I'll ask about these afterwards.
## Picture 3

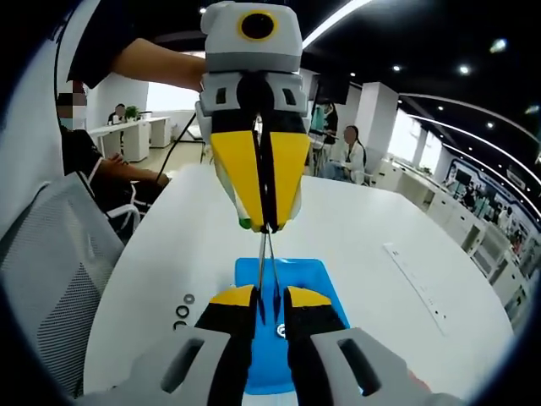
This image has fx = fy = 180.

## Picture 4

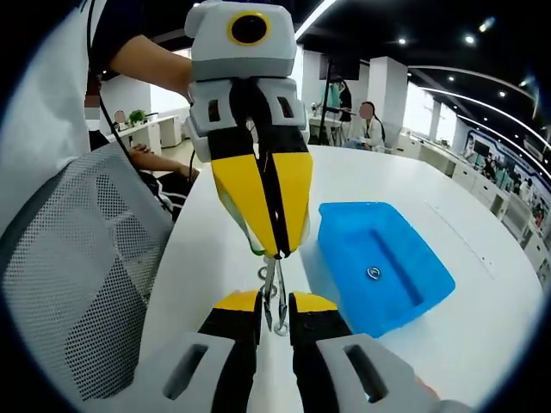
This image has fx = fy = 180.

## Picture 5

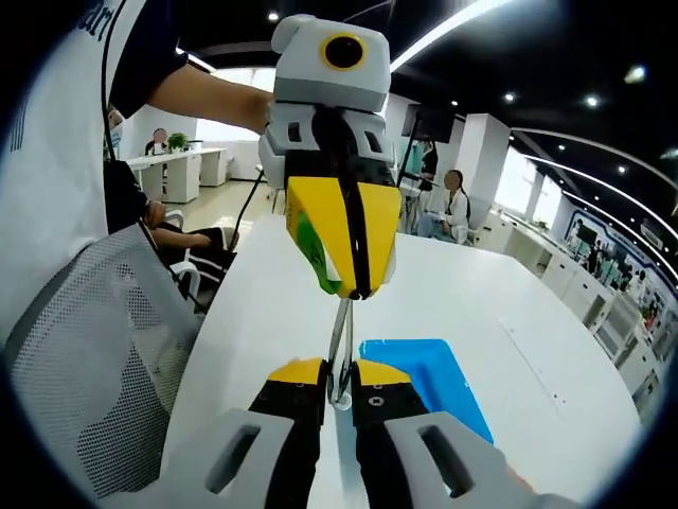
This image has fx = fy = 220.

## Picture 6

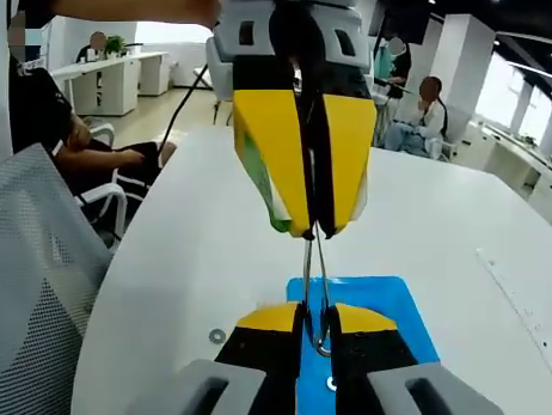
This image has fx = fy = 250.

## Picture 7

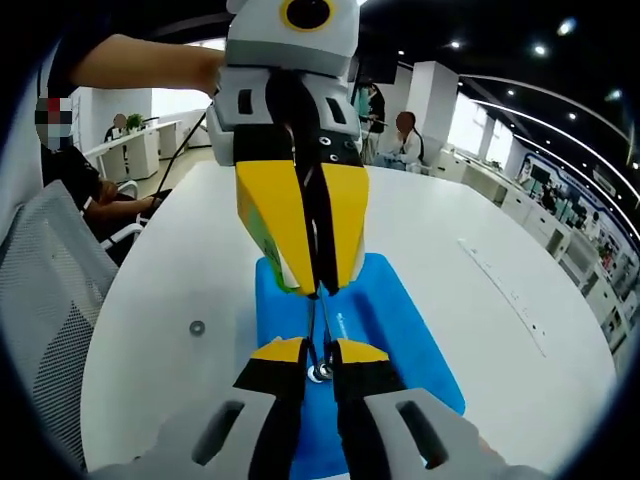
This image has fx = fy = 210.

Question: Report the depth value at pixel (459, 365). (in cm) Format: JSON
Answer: {"answer_cm": 16}

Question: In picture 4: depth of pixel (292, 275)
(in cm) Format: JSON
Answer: {"answer_cm": 19}

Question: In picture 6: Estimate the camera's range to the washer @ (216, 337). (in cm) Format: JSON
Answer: {"answer_cm": 21}

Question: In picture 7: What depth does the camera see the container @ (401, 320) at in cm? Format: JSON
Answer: {"answer_cm": 16}

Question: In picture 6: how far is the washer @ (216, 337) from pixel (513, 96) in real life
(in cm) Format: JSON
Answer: {"answer_cm": 618}

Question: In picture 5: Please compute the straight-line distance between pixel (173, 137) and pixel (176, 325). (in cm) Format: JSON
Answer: {"answer_cm": 367}

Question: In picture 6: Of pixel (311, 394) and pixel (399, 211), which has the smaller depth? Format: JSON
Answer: {"answer": "pixel (311, 394)"}

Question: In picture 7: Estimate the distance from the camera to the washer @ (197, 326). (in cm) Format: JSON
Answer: {"answer_cm": 16}

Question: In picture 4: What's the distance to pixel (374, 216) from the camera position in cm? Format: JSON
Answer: {"answer_cm": 24}

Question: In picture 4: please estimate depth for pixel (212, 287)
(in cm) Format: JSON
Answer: {"answer_cm": 17}

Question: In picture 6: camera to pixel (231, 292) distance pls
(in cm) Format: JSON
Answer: {"answer_cm": 26}

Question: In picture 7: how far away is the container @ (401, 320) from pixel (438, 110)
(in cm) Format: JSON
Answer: {"answer_cm": 436}

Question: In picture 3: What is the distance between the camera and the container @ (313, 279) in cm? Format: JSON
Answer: {"answer_cm": 24}

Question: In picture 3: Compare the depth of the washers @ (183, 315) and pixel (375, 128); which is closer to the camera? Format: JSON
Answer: {"answer": "washers @ (183, 315)"}

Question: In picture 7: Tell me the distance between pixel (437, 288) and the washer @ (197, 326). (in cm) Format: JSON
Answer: {"answer_cm": 28}

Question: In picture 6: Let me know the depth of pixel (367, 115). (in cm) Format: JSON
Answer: {"answer_cm": 9}

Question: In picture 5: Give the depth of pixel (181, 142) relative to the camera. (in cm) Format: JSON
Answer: {"answer_cm": 244}

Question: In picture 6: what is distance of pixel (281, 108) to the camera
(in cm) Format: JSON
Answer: {"answer_cm": 8}

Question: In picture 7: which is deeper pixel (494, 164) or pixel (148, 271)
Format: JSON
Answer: {"answer": "pixel (494, 164)"}

